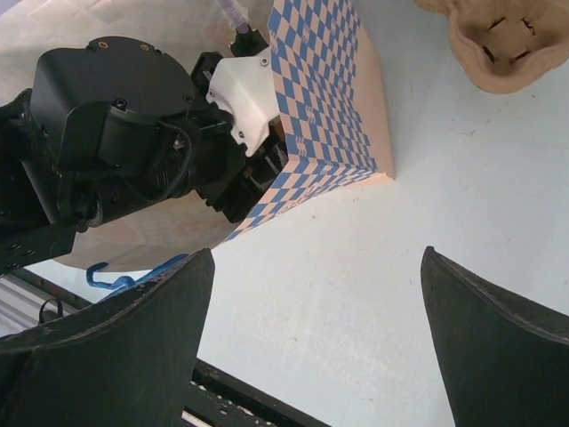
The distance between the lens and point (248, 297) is 53.4 cm.
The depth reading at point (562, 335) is 6.6 cm.
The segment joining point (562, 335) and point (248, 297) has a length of 48.8 cm.
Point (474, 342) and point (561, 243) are 37.5 cm apart.
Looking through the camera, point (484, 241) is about 40.9 cm away.
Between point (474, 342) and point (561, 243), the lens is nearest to point (474, 342).
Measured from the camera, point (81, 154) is 20.8 cm away.
